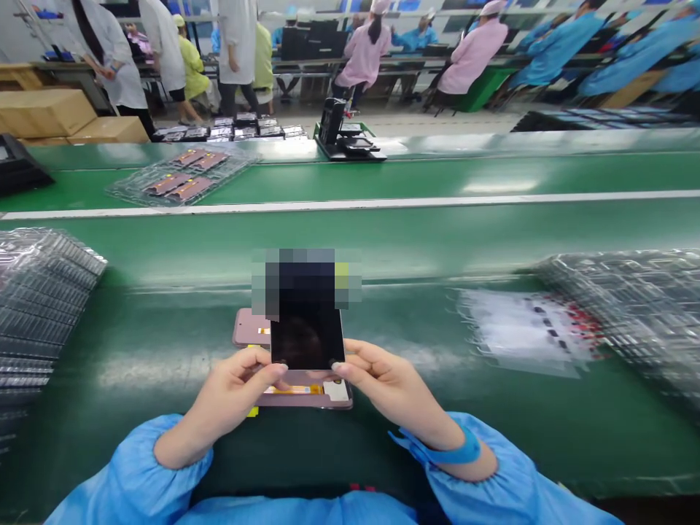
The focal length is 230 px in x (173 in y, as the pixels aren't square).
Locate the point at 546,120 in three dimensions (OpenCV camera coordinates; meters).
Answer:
(1.414, -1.469, 2.455)

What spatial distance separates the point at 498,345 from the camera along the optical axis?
45.9cm

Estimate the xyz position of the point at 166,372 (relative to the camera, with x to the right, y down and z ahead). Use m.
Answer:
(-0.251, 0.211, 0.259)

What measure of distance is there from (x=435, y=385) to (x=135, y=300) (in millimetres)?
498

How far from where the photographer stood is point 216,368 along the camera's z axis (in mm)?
201

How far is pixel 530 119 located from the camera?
2452mm

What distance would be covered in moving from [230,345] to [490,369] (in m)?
0.38

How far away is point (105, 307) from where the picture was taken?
275 mm

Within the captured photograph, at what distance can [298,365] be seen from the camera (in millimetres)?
235

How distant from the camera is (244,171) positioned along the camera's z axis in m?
0.70

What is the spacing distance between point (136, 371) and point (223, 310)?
167 mm

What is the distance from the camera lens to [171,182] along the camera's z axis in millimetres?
558

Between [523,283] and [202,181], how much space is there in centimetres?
82.7

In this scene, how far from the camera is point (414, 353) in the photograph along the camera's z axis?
0.40 m

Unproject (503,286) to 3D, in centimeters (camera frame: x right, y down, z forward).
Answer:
(26.4, 6.1, 55.7)

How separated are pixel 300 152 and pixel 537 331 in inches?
35.14

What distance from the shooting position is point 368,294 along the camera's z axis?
46.1cm
